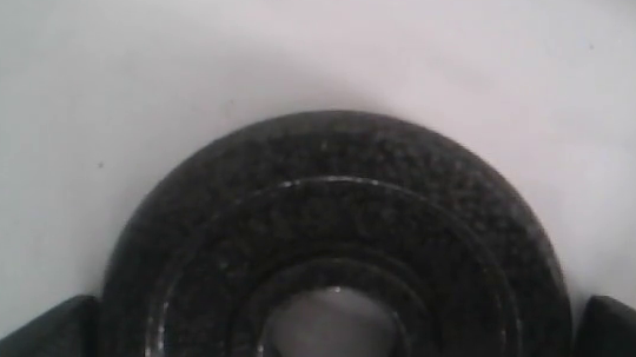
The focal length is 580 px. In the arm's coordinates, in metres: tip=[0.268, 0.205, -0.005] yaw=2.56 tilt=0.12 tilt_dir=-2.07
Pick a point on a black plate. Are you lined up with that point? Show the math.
Black plate: at (339, 232)
Spot straight below the gripper: (345, 338)
Error right in the image ≈ -0.002 m
Error up in the image ≈ 0.026 m
Image right, in the arm's axes = (cos(yaw), sin(yaw)) = (cos(2.56), sin(2.56)) = (-0.836, 0.549)
Image up, in the arm's axes = (-sin(yaw), cos(yaw)) = (-0.549, -0.836)
Move = error right · image right + error up · image up = -0.002 · (-0.836, 0.549) + 0.026 · (-0.549, -0.836) = (-0.013, -0.023) m
Target = tip + move = (0.268, 0.205) + (-0.013, -0.023) = (0.255, 0.182) m
Distance to move = √((-0.013)² + (-0.023)²) = 0.026 m
Lined up (within 0.02 m)? 0.026 ≥ 0.02, so no
